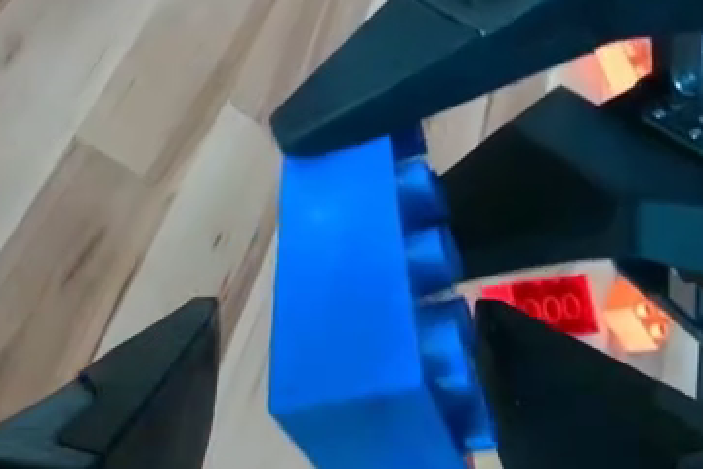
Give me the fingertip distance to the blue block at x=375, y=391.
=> approx. 31 millimeters
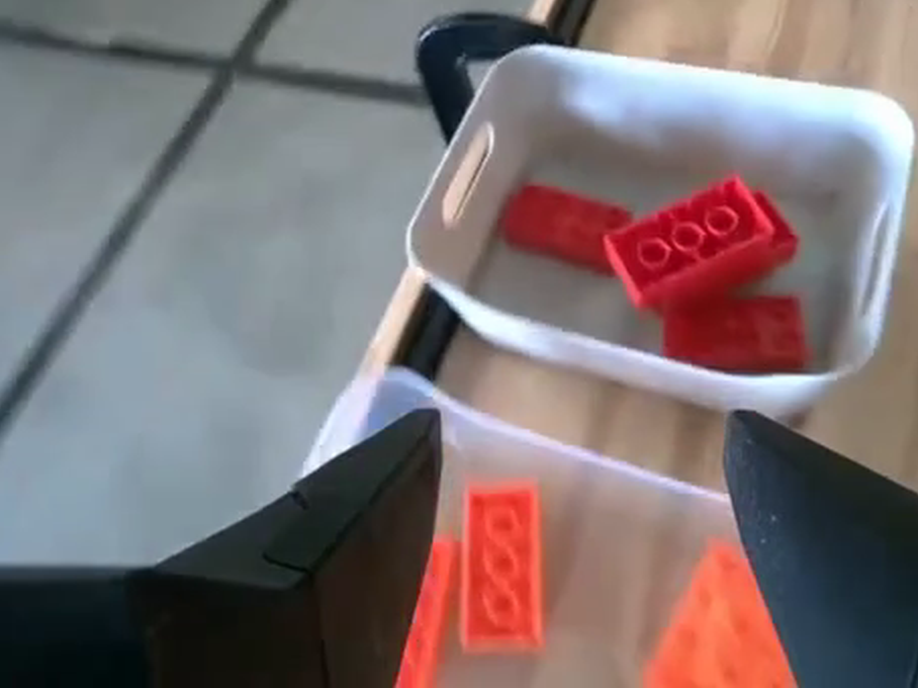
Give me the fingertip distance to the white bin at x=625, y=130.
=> approx. 283 millimeters
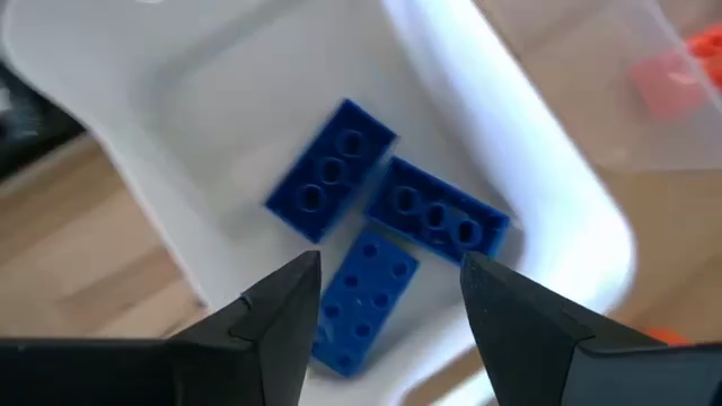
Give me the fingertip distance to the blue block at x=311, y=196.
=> approx. 75 millimeters
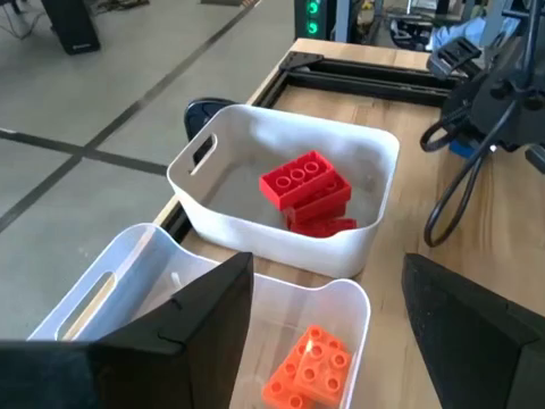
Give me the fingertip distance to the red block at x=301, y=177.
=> approx. 237 millimeters
